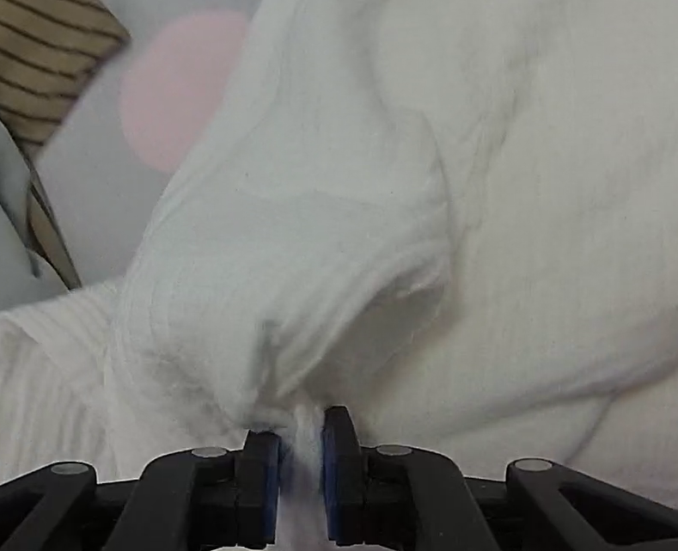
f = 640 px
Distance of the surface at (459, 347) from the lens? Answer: 175 mm from the camera.
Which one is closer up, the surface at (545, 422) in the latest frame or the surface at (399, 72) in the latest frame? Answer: Should be the surface at (545, 422) in the latest frame.
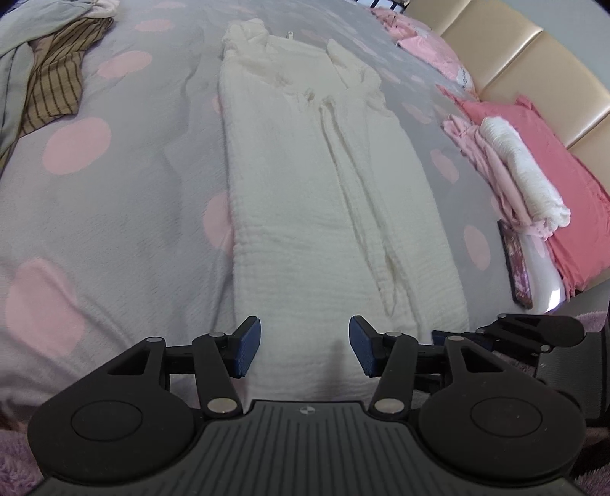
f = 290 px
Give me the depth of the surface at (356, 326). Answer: 134 mm or so.
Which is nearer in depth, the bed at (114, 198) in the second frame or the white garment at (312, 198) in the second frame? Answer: Should be the bed.
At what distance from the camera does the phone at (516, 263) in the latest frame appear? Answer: Its depth is about 389 mm.
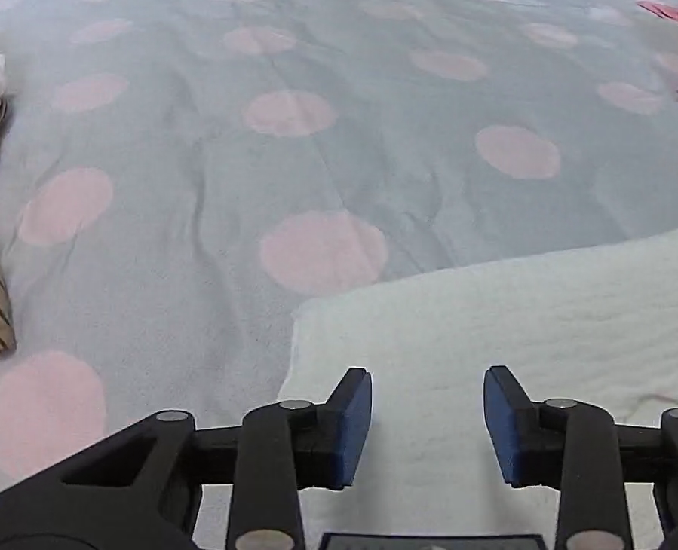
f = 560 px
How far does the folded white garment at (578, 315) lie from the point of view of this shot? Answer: 213 mm from the camera.
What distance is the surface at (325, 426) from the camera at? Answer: About 105 mm from the camera.
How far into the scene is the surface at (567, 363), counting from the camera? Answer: Its depth is about 202 mm.
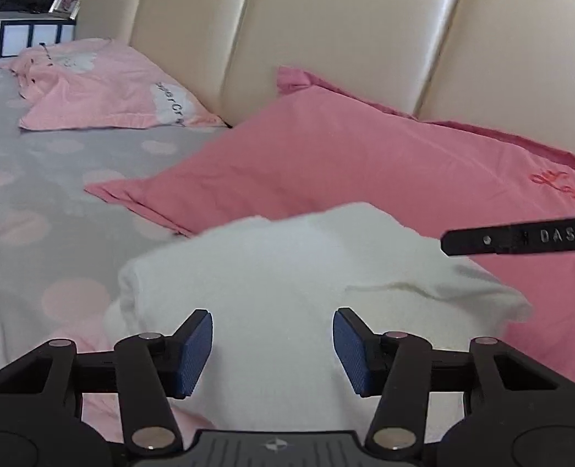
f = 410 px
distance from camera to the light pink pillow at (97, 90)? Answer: That's 804 mm.
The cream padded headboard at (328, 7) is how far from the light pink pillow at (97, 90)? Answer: Just about 525 mm.
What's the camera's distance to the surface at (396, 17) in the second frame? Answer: The depth is 940 mm.
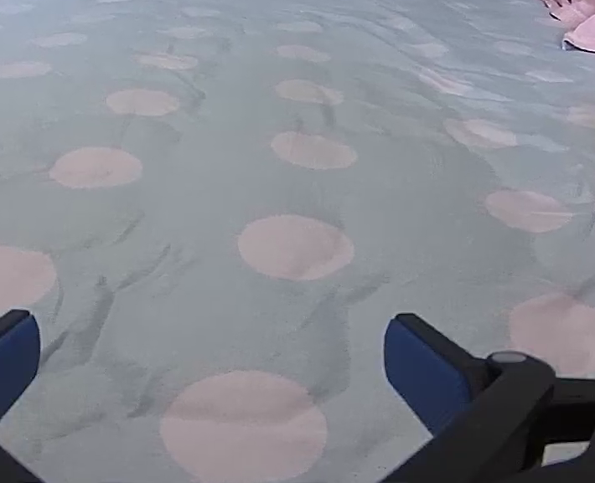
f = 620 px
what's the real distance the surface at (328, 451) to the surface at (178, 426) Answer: Approximately 67 mm.
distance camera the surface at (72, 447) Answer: The surface at (72, 447) sits about 247 mm away.
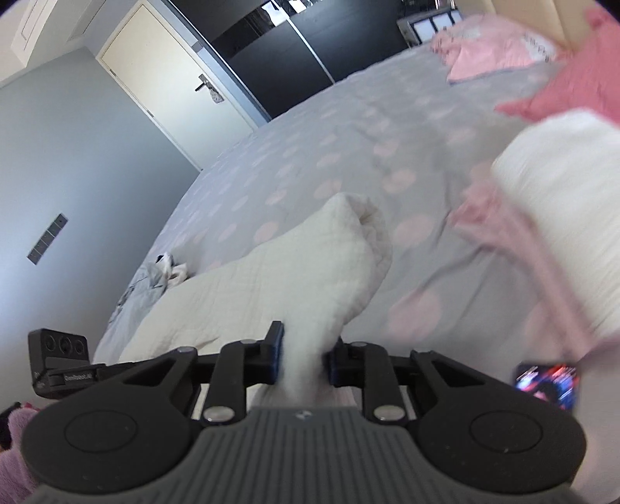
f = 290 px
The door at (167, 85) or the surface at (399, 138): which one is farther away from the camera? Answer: The door at (167, 85) is deeper.
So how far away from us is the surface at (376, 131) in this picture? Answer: Close to 718 mm.
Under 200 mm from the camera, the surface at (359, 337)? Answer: no
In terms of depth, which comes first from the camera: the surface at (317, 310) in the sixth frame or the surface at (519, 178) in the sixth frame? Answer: Pretty sure it's the surface at (317, 310) in the sixth frame.
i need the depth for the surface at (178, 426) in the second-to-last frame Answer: It's about 269 mm away.
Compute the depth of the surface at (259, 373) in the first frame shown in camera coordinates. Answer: The surface at (259, 373) in the first frame shown sits about 135 mm away.
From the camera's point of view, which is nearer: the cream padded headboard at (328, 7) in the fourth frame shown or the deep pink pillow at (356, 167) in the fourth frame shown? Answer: It's the deep pink pillow.
